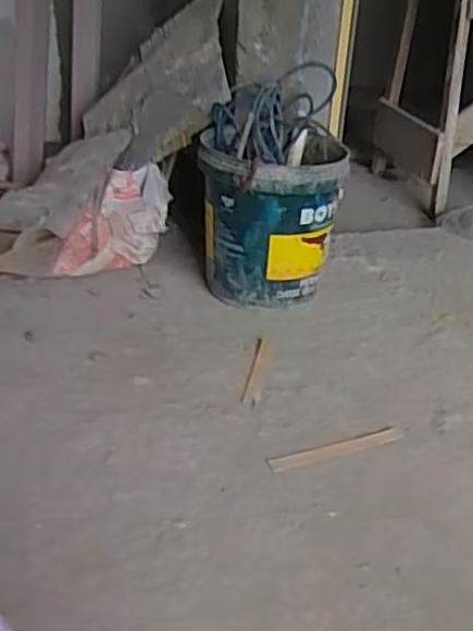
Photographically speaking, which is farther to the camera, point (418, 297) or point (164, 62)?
point (164, 62)

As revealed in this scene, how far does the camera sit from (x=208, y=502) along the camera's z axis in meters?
1.040

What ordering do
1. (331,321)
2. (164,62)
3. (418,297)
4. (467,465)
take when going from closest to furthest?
(467,465) → (331,321) → (418,297) → (164,62)

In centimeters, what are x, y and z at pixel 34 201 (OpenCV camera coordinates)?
(-45.9, -25.4, 176.0)

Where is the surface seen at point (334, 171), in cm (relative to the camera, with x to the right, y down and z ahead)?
(20.2, -29.0, 149.1)

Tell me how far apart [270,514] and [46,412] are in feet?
1.418

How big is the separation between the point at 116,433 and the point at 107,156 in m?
0.870

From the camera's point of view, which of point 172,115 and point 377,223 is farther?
point 377,223

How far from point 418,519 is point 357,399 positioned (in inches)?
13.08

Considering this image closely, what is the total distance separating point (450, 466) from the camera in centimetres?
110.7

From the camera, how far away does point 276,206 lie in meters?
1.495

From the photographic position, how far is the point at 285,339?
1498 mm

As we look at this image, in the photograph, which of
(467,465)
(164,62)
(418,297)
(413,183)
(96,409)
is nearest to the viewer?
(467,465)

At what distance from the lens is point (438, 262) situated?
1943mm

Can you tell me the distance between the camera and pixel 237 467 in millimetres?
1112

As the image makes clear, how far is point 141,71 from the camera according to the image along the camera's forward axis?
1899mm

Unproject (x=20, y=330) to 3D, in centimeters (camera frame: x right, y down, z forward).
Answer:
(-43.1, 3.5, 151.4)

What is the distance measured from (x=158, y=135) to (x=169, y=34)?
0.317 meters

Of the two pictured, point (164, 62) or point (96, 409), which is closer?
point (96, 409)

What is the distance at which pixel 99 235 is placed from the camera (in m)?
1.711

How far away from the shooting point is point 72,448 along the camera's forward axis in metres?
1.149

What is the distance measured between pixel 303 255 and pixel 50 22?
157.5 cm

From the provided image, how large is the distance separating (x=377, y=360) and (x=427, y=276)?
19.81 inches
